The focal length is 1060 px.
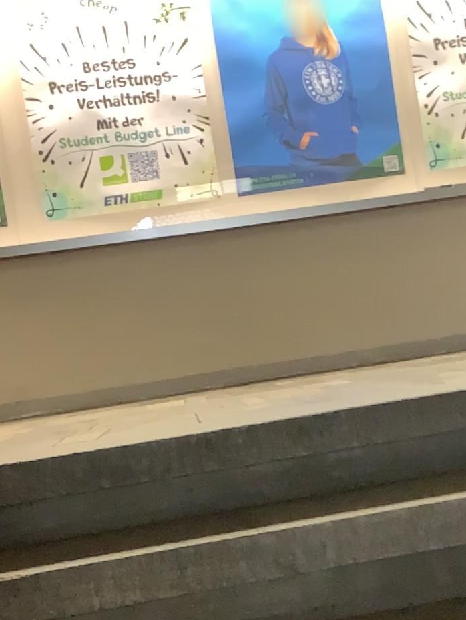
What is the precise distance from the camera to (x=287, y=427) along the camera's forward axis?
203 cm

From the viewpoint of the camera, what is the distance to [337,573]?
1723 millimetres

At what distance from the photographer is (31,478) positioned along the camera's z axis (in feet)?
6.59

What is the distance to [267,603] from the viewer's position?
5.67ft

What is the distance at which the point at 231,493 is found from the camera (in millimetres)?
2019

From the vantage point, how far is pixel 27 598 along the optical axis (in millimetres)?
1698

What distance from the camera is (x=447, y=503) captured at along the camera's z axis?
1741 mm

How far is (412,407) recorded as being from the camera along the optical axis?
205cm
